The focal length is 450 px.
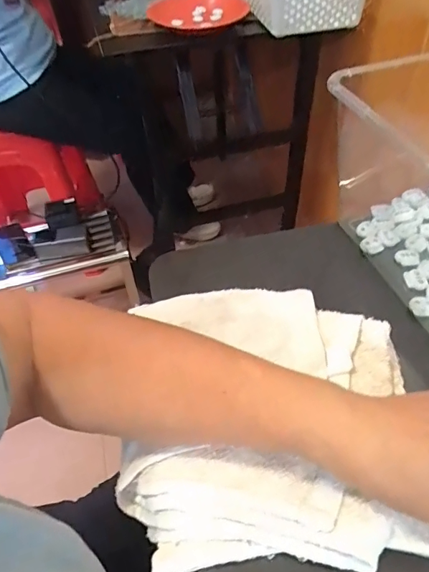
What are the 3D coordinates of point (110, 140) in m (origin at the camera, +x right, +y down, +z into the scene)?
(-0.304, -0.424, 1.321)

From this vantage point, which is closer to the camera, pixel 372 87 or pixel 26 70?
pixel 372 87

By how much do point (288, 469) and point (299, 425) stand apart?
59 millimetres

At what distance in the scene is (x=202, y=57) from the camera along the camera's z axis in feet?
3.182

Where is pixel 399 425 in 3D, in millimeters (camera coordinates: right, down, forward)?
(100, 76, 243)

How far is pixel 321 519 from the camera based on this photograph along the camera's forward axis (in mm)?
269

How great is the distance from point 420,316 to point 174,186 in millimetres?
1302

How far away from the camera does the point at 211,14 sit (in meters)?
0.932

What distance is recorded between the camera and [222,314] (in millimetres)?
375

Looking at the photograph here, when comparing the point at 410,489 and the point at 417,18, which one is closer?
the point at 410,489

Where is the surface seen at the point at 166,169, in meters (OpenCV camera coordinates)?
(-0.158, -0.384, 1.500)

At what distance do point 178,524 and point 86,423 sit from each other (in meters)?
0.088

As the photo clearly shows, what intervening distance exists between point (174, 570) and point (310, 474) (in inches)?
3.94

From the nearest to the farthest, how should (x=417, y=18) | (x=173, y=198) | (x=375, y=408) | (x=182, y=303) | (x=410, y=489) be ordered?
(x=410, y=489), (x=375, y=408), (x=182, y=303), (x=417, y=18), (x=173, y=198)

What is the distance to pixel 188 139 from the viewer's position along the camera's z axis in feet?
4.450

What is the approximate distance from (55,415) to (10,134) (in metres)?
1.076

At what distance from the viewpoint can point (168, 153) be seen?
1.417 meters

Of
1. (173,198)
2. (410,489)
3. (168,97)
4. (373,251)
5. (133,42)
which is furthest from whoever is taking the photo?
(173,198)

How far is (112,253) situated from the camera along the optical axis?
1.114 meters

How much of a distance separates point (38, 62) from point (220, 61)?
1.412 ft

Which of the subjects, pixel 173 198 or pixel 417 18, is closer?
pixel 417 18

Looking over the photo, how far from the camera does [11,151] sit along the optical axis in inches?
49.09

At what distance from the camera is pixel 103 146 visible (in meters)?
1.328
